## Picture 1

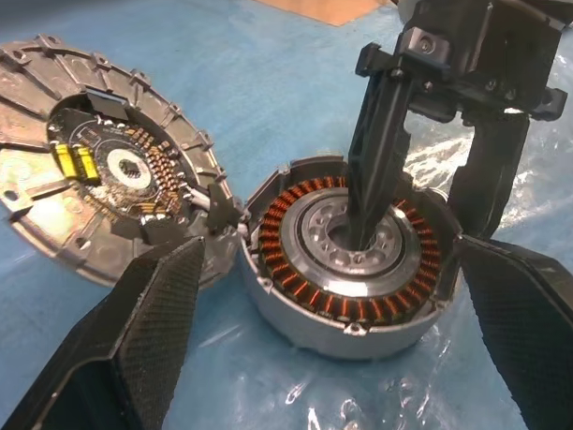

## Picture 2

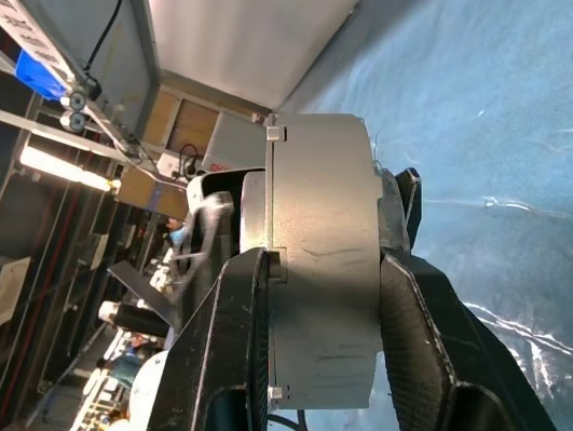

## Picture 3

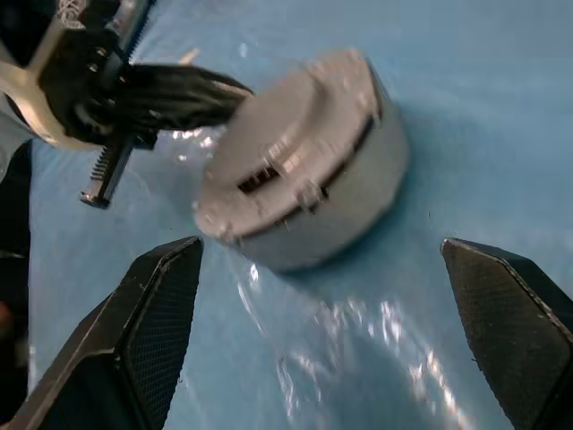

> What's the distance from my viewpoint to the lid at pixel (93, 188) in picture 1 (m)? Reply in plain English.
The camera sees the lid at pixel (93, 188) in picture 1 at a depth of 0.11m.
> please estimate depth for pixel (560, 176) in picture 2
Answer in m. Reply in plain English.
Along the camera's viewing axis, pixel (560, 176) in picture 2 is 0.21m out.
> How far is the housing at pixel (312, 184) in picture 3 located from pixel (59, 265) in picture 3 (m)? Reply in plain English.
In the real scene, the housing at pixel (312, 184) in picture 3 and pixel (59, 265) in picture 3 are separated by 0.30m, point to point.
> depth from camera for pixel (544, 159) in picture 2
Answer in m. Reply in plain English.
By my estimate, pixel (544, 159) in picture 2 is 0.22m from the camera.
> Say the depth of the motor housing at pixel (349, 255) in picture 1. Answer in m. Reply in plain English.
The camera sees the motor housing at pixel (349, 255) in picture 1 at a depth of 0.14m.
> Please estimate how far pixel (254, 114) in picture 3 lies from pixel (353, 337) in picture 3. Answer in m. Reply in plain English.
The distance from pixel (254, 114) in picture 3 to pixel (353, 337) in picture 3 is 0.10m.
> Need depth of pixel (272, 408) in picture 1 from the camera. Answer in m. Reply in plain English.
By my estimate, pixel (272, 408) in picture 1 is 0.13m from the camera.
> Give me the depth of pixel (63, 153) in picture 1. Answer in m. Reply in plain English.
The estimated depth of pixel (63, 153) in picture 1 from the camera is 0.11m.
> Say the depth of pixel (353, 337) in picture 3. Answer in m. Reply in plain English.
The photo places pixel (353, 337) in picture 3 at a depth of 0.13m.
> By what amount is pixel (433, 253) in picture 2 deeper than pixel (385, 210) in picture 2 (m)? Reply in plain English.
The distance from the camera to pixel (433, 253) in picture 2 exceeds that to pixel (385, 210) in picture 2 by 0.18m.
